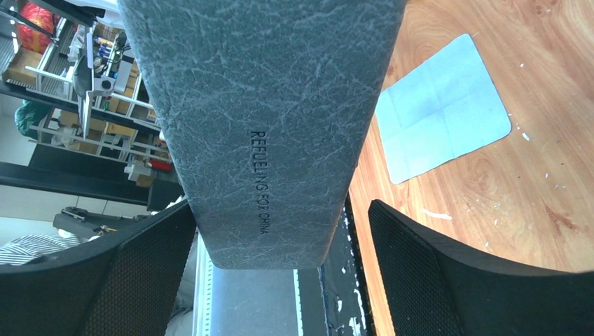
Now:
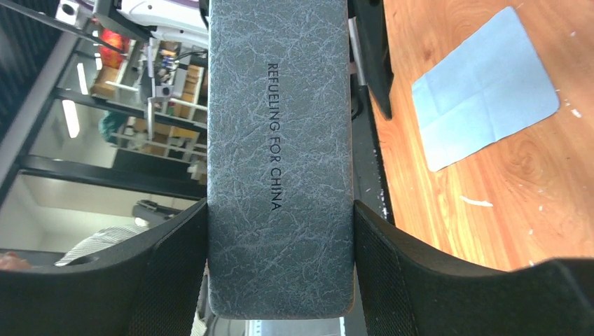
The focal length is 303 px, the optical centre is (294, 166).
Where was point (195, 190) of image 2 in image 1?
[132, 192]
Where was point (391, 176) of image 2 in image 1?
[352, 186]
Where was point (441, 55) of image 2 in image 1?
[403, 72]
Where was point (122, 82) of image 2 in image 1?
[47, 69]
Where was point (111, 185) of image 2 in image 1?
[28, 186]
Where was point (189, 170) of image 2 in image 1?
[126, 170]
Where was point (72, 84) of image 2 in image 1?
out of view
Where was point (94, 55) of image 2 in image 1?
[10, 35]
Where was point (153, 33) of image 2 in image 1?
[100, 19]
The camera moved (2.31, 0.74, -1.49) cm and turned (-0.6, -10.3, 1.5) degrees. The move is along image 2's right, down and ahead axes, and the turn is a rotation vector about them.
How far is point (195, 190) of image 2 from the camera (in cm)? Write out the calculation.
Same point in image 1: (132, 192)
Lens distortion: small
Without the rotation = (132, 192) rotated by (0.6, 10.3, -1.5) degrees = (197, 190)
Disparity in x = 197 − 195 = 2 px, too small to triangulate
Estimated depth ≈ 479.6 cm
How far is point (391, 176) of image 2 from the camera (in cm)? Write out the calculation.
Same point in image 1: (352, 186)
Lens distortion: small
Without the rotation = (352, 186) rotated by (0.6, 10.3, -1.5) degrees = (412, 181)
Disparity in x = 412 − 391 = 21 px
Pixels from centre = 412 − 294 = 118 px
Depth = (focal length × move right − pixels from centre × move ahead) / disparity = (303 × 2.31 − 118 × (-1.49)) / 21 = (699.93 − (-175.82)) / 21 = 875.75 / 21 = 41.7 cm
